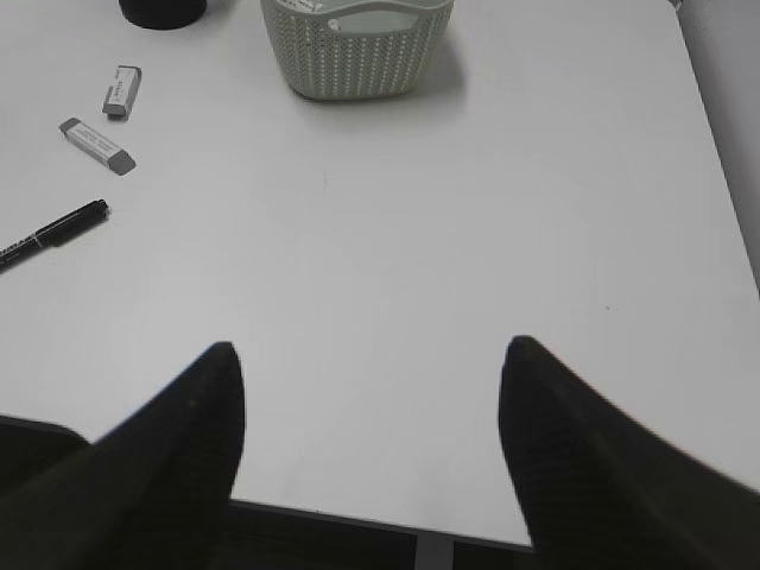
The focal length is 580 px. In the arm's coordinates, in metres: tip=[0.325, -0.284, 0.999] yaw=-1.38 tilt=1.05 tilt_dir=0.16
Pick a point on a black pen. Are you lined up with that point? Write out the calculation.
Black pen: pixel (88, 216)
Spot straight below the gripper: (349, 564)
Error right in the image: about -0.179 m
Error up in the image: about 0.211 m
Image right, in the arm's axes = (cos(yaw), sin(yaw)) = (cos(-1.38), sin(-1.38)) = (0.190, -0.982)
Image up, in the arm's axes = (-sin(yaw), cos(yaw)) = (0.982, 0.190)
Move = error right * image right + error up * image up = -0.179 * (0.190, -0.982) + 0.211 * (0.982, 0.190) = (0.173, 0.216) m
Target = tip + move = (0.325, -0.284) + (0.173, 0.216) = (0.498, -0.068) m
Length of the move = sqrt(0.173^2 + 0.216^2) = 0.277 m
Lined up (within 0.02 m)? 0.277 >= 0.02, so no
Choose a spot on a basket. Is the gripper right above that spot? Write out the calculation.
Basket: pixel (339, 48)
Spot straight below the gripper: (349, 564)
Error right in the image: about -0.014 m
Error up in the image: about 0.339 m
Image right, in the arm's axes = (cos(yaw), sin(yaw)) = (cos(-1.38), sin(-1.38)) = (0.190, -0.982)
Image up, in the arm's axes = (-sin(yaw), cos(yaw)) = (0.982, 0.190)
Move = error right * image right + error up * image up = -0.014 * (0.190, -0.982) + 0.339 * (0.982, 0.190) = (0.330, 0.078) m
Target = tip + move = (0.325, -0.284) + (0.330, 0.078) = (0.655, -0.206) m
Length of the move = sqrt(0.330^2 + 0.078^2) = 0.339 m
Lined up (within 0.02 m)? 0.339 >= 0.02, so no
